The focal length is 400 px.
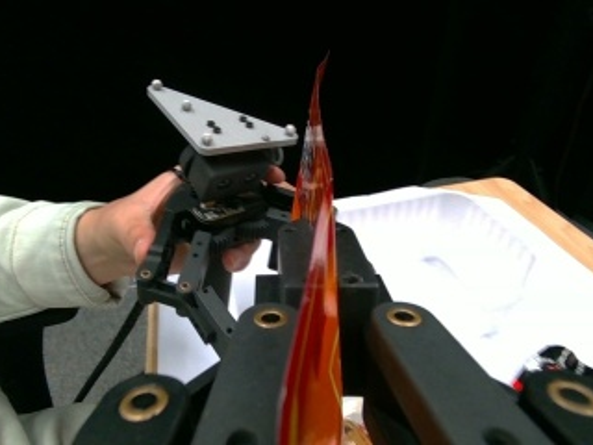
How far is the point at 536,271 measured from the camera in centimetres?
49.2

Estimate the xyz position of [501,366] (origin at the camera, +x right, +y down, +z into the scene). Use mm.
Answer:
(194, 137, 390)

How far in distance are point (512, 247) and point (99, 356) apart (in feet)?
4.154

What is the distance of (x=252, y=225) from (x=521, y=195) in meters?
0.560

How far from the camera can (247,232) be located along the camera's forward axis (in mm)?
257

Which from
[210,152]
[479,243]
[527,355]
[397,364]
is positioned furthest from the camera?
[479,243]

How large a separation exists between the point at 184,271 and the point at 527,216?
0.565m

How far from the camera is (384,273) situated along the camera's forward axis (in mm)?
487

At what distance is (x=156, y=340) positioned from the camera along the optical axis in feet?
1.370

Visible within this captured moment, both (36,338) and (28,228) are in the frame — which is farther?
(36,338)

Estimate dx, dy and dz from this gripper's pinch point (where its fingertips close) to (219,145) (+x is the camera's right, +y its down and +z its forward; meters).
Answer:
(-0.046, -0.049, 0.107)

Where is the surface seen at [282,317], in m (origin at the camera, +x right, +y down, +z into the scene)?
(-0.003, 0.017, 0.072)

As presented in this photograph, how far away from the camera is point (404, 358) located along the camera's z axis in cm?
6.1

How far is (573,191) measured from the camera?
152.2 cm

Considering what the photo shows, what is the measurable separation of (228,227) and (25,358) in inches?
16.05

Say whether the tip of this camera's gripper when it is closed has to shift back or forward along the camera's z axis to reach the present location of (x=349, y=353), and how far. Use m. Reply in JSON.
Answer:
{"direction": "back", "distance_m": 0.034}

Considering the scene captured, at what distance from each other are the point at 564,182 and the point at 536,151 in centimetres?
16.5

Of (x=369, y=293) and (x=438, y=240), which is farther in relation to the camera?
(x=438, y=240)

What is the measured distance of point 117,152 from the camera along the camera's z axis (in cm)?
121.6

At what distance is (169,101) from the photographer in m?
0.233

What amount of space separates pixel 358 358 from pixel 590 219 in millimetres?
1890

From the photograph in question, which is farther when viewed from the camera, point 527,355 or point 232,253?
point 527,355

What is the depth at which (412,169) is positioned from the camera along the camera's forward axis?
1539 mm

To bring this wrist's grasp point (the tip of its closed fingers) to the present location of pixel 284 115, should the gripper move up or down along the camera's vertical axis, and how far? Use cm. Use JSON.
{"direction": "up", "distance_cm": 34.7}

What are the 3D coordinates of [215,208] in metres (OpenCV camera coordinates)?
(-0.050, -0.009, 0.247)

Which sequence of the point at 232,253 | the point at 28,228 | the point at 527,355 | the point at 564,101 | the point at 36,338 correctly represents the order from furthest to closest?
the point at 564,101, the point at 36,338, the point at 527,355, the point at 28,228, the point at 232,253

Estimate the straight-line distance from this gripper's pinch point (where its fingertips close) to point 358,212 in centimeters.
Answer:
34.0
